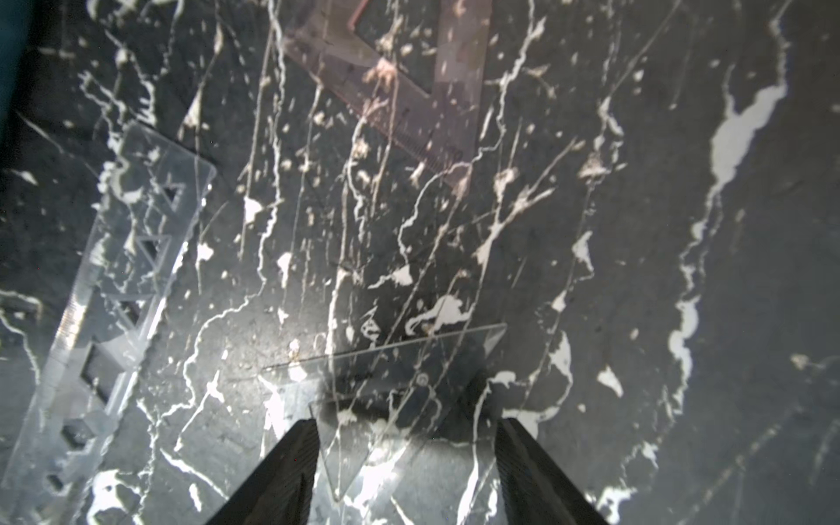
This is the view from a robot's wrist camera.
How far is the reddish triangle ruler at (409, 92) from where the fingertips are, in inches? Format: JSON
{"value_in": 4.0}
